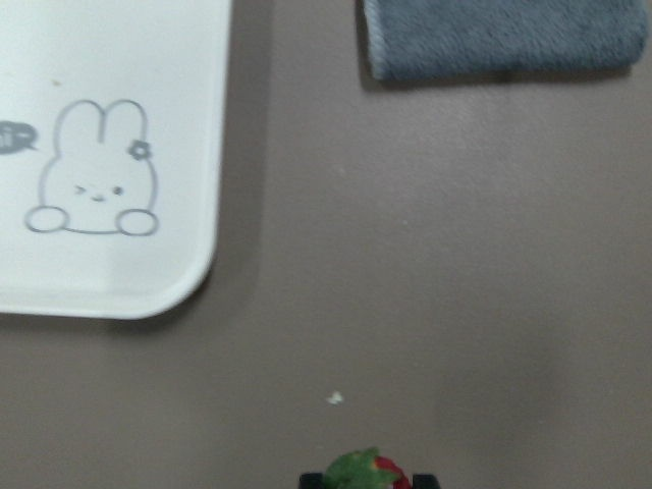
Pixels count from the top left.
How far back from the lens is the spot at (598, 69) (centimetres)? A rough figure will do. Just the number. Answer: 21
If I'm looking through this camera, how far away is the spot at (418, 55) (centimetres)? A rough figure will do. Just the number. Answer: 20
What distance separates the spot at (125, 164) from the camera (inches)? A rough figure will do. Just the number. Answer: 8
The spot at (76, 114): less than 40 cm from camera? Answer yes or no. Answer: Yes
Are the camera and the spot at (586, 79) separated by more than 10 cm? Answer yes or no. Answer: Yes
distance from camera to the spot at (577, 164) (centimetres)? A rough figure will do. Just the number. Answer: 21
